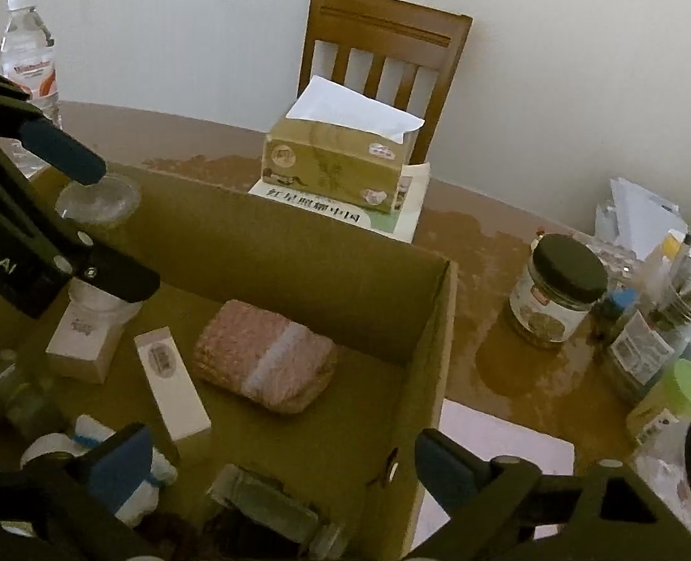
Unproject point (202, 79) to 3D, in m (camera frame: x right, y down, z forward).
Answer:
(-0.397, -0.596, 1.239)

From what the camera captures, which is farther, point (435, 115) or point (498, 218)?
point (435, 115)

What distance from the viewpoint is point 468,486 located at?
4.04 inches

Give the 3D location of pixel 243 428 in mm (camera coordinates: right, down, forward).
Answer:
(-64, 94, 285)

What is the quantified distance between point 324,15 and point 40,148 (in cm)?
101.6

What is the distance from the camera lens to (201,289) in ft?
1.154

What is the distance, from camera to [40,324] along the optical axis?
0.305 m

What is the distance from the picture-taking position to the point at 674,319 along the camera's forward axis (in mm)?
322

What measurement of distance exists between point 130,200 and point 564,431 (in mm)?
352

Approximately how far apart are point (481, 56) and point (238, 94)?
0.672 m

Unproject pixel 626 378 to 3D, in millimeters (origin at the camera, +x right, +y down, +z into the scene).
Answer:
(255, 80, 362)

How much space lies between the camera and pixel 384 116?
1.543ft

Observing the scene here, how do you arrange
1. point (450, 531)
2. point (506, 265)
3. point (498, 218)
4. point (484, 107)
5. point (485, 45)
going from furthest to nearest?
point (484, 107) > point (485, 45) > point (498, 218) > point (506, 265) > point (450, 531)

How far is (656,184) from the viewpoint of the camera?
1063 millimetres

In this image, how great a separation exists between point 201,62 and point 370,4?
521mm

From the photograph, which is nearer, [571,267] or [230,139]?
[571,267]

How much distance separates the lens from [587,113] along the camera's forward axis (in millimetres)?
1023

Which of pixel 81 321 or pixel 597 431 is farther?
pixel 597 431

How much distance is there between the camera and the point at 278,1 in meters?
1.050

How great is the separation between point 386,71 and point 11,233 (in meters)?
1.122

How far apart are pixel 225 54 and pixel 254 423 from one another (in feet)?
3.869

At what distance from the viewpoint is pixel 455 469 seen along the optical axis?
0.357 feet

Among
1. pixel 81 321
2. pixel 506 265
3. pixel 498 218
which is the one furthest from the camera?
pixel 498 218
